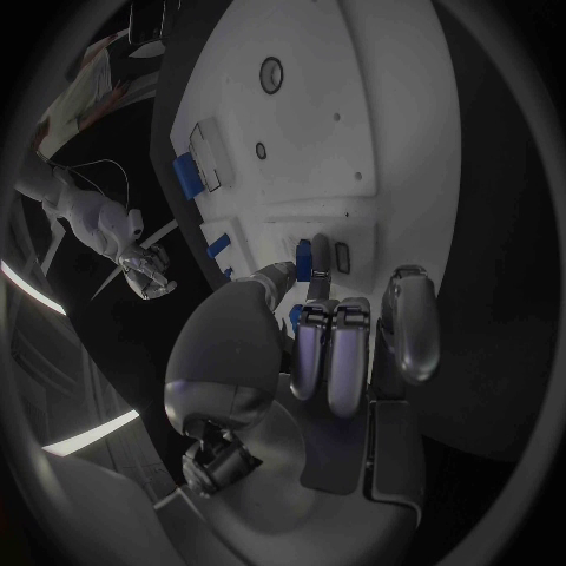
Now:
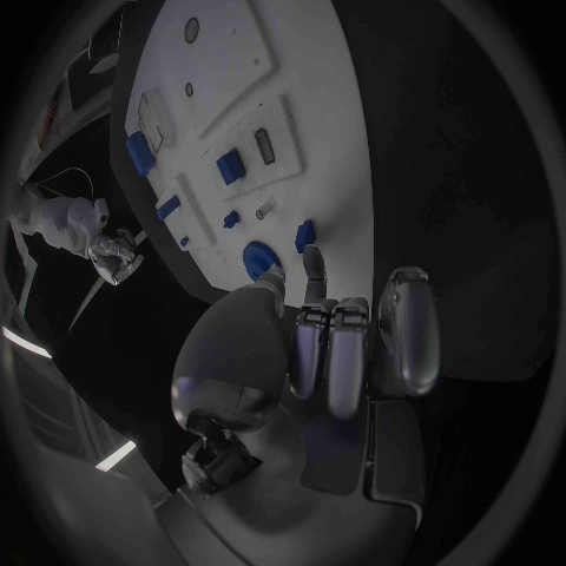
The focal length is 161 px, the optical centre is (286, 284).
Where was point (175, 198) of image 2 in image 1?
[225, 237]
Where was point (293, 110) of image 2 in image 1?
[378, 237]
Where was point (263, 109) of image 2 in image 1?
[350, 227]
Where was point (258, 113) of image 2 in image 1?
[343, 227]
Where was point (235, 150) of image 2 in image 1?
[308, 242]
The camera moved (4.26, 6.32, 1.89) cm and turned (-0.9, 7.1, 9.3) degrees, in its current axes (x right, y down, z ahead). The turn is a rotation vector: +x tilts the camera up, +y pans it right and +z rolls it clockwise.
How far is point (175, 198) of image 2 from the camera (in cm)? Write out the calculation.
Same point in image 1: (225, 237)
Lens distortion: too large to triangulate
Depth ≈ 19.8 cm
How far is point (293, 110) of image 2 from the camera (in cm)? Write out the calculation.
Same point in image 1: (378, 237)
Lens distortion: too large to triangulate
Depth ≈ 9.0 cm
